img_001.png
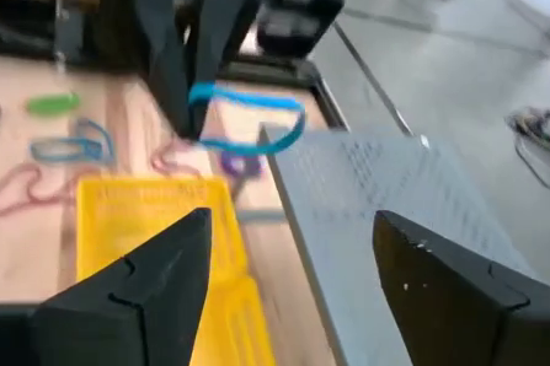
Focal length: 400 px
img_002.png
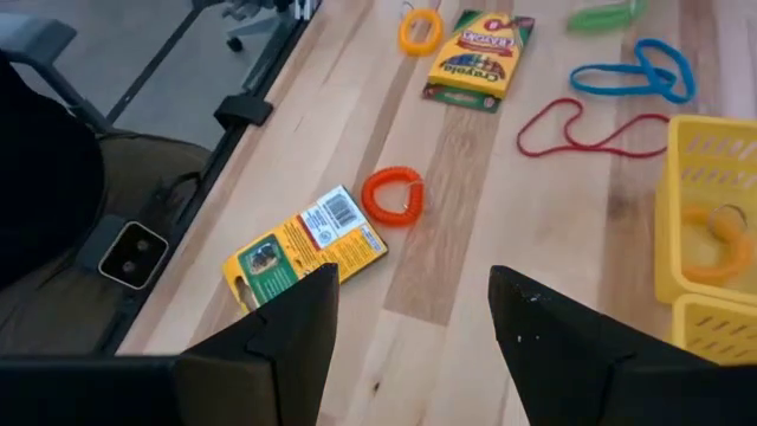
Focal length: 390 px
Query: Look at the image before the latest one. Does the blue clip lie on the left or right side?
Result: left
